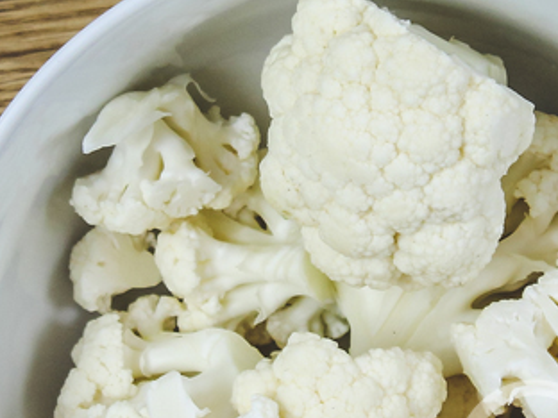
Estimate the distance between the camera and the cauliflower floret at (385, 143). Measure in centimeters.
about 31.1cm

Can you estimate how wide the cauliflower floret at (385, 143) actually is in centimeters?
about 4.4cm

